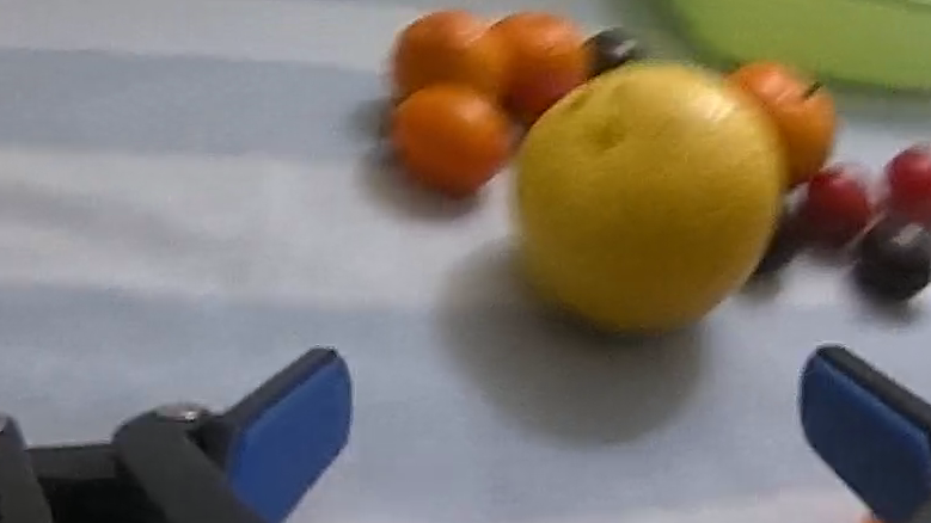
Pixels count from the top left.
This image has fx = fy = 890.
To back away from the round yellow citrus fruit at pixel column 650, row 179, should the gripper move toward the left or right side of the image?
left
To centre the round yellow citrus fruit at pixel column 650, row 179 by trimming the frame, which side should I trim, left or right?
left
